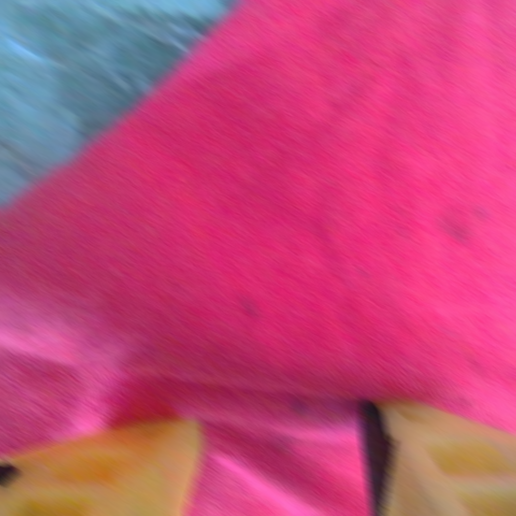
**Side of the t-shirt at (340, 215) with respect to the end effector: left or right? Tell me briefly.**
Hmm, right.

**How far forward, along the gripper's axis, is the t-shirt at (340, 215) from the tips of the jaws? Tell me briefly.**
Still 0.3 inches.

